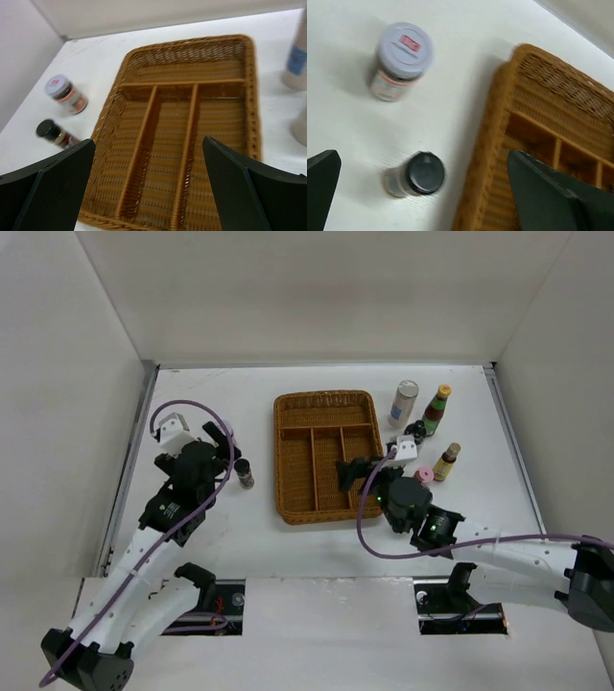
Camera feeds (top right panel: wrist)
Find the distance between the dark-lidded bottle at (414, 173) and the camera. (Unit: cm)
The camera sees the dark-lidded bottle at (414, 173) at a depth of 26.4 centimeters.
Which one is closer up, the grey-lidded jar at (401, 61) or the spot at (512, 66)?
Of the grey-lidded jar at (401, 61) and the spot at (512, 66), the one in front from the camera's view is the grey-lidded jar at (401, 61).
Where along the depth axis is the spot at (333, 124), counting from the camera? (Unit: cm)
From the lens, the spot at (333, 124) is about 34.2 centimeters away.
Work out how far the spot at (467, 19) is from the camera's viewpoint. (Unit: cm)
In this image, the depth of the spot at (467, 19) is roughly 49.4 centimeters.
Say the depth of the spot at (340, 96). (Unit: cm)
From the viewpoint of this photo, the spot at (340, 96) is 35.6 centimeters away.
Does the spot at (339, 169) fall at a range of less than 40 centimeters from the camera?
yes
